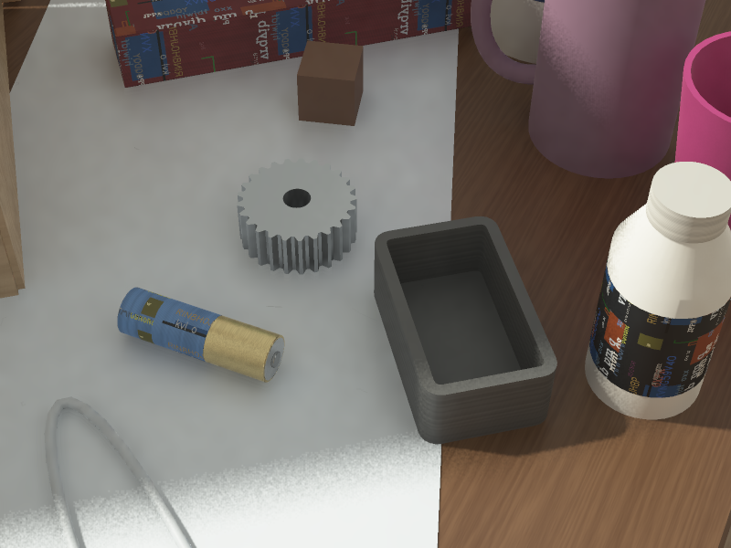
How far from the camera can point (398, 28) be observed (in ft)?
2.21

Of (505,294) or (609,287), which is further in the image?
(505,294)

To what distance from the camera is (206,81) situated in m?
0.65

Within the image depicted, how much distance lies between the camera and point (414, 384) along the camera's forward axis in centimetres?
48.9

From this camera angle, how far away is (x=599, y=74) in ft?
1.84

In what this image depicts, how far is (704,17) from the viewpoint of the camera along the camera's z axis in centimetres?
69.8

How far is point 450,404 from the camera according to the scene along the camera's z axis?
1.560ft

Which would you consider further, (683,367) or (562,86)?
(562,86)

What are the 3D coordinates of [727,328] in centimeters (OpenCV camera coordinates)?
(16.1, 2.4, 53.8)

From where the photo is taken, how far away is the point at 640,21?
536mm

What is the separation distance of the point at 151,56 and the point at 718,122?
0.979 feet

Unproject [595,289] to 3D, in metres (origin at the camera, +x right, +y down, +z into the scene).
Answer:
(0.105, 0.007, 0.554)

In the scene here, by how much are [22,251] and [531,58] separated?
291 millimetres

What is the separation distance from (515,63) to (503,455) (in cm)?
22.1

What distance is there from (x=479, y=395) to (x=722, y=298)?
0.326 feet

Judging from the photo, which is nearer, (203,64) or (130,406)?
(130,406)

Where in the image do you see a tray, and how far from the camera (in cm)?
[462,330], 53.2 cm

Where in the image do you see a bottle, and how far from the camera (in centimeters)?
[663, 295], 45.0 centimeters

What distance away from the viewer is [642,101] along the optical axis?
570mm
